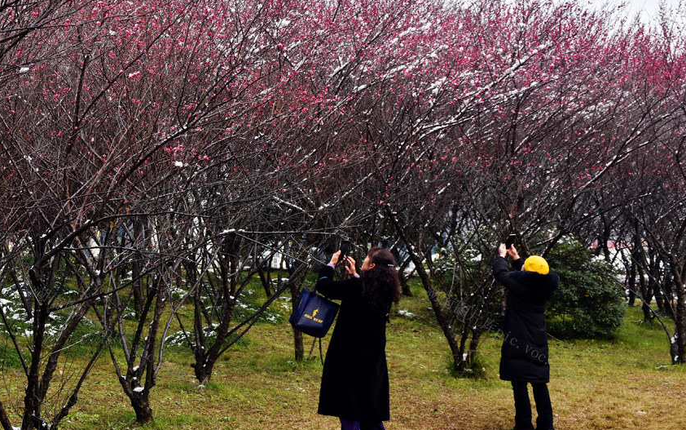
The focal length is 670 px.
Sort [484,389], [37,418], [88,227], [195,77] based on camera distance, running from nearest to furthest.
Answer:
[88,227] < [37,418] < [195,77] < [484,389]

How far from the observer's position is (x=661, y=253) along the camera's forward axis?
1204 centimetres

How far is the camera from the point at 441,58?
11214 millimetres

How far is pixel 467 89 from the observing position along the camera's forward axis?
10.4 m

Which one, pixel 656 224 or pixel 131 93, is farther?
pixel 656 224

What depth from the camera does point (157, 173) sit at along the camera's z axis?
6065mm

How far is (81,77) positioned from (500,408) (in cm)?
529

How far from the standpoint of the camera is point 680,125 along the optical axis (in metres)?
12.4

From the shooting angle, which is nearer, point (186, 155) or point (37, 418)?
point (37, 418)

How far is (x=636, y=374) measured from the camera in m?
10.1

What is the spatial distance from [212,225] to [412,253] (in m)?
3.67

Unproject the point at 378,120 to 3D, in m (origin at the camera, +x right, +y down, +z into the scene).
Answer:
(0.52, -1.39, 9.95)

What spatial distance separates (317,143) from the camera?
322 inches

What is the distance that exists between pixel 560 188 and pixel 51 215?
7672 mm

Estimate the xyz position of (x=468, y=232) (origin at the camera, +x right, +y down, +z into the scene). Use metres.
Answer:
(2.42, 0.35, 12.99)

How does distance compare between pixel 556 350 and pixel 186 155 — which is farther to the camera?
pixel 556 350

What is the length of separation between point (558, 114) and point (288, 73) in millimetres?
5220

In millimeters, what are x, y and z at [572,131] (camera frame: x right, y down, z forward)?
(3968, -1438, 11735)

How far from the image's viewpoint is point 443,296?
49.2 ft

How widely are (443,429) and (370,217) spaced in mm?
3963

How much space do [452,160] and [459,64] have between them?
5.59 ft

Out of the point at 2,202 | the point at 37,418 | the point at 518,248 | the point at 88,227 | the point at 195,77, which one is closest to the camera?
the point at 88,227

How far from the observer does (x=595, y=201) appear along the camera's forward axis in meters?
14.3
